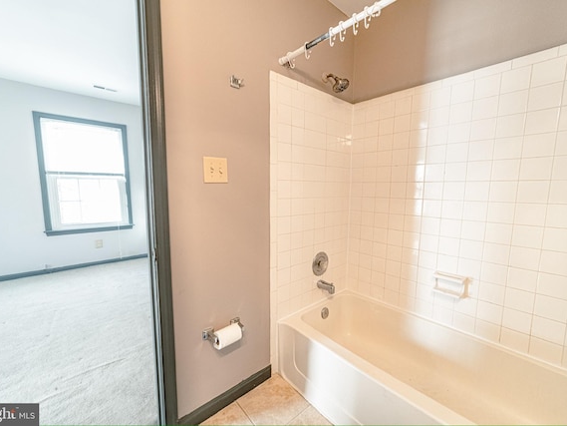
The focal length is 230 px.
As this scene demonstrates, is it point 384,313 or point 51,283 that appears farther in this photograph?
point 51,283

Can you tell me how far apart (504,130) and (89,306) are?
3.75 metres

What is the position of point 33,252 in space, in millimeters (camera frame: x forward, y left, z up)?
(3290, 3443, -551)

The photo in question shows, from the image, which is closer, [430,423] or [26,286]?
[430,423]

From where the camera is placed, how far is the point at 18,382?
5.00 ft

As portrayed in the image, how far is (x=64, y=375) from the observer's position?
5.19ft

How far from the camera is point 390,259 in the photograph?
1.72 metres

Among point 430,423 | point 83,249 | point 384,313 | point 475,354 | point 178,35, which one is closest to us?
point 430,423

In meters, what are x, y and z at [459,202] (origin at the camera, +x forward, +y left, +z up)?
(1.37, -1.06, 0.07)

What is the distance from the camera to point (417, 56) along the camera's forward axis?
1498 mm

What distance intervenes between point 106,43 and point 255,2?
1776 millimetres

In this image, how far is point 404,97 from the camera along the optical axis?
1568 mm

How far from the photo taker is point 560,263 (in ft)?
3.57

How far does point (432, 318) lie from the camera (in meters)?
1.53

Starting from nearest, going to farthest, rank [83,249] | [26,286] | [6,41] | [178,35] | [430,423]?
[430,423] → [178,35] → [6,41] → [26,286] → [83,249]

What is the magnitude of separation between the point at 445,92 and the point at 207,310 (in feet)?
6.14

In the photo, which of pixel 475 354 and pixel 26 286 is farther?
pixel 26 286

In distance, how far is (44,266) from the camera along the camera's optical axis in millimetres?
3376

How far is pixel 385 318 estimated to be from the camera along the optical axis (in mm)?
1729

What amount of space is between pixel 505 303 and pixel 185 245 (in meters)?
1.73

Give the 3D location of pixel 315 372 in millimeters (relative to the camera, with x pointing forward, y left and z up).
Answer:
(1327, -184, -914)

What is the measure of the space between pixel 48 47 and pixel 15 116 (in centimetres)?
148

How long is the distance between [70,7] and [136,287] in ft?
9.05
